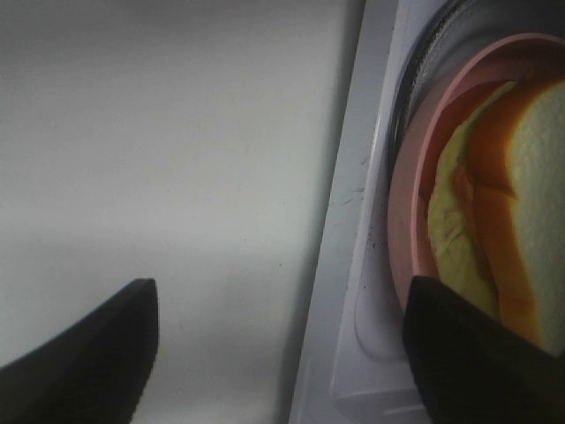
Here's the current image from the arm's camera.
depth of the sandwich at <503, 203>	21 centimetres
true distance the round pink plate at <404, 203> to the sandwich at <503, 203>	5 centimetres
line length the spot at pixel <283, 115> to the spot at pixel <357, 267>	10 centimetres
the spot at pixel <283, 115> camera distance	26 centimetres
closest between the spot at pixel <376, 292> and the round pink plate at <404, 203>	the round pink plate at <404, 203>
